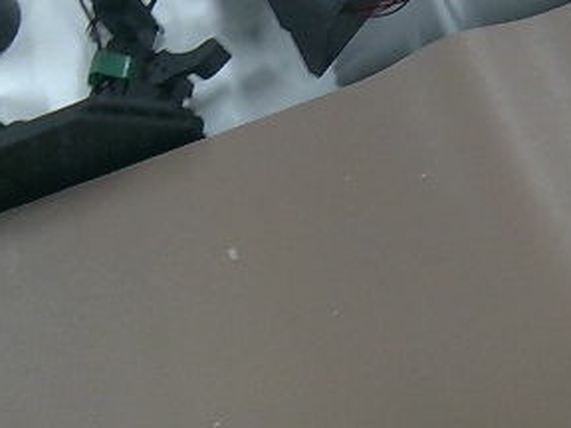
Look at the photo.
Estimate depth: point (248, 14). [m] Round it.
0.61
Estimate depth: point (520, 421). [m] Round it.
0.44
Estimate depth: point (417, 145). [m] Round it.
0.51
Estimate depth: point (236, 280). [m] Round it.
0.51
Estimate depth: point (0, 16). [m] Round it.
0.65
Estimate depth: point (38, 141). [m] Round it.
0.54
